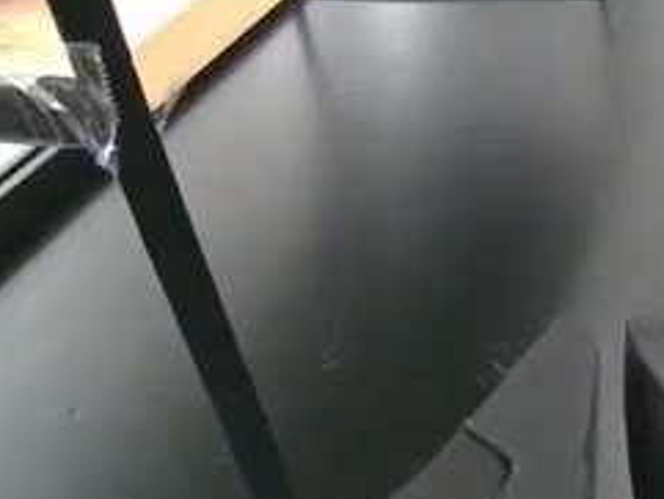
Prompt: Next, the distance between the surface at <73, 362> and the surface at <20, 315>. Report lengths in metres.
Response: They're about 0.04 metres apart.

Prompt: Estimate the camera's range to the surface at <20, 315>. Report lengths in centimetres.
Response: Its depth is about 36 centimetres.

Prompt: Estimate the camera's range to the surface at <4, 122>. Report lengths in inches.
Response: I'd estimate 6 inches.

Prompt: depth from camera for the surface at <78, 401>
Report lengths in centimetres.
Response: It's 32 centimetres away.

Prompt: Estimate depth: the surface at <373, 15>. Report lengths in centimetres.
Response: 53 centimetres or so.

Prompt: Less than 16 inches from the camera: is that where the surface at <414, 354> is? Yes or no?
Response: Yes.

